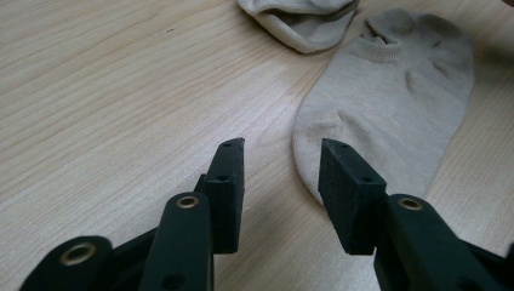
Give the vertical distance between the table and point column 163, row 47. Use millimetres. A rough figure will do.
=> Relative to the table, the height of point column 163, row 47 is 0 millimeters.
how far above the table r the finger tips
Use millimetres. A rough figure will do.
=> To bring its tips level with the table, the hand must descend 26 millimeters.
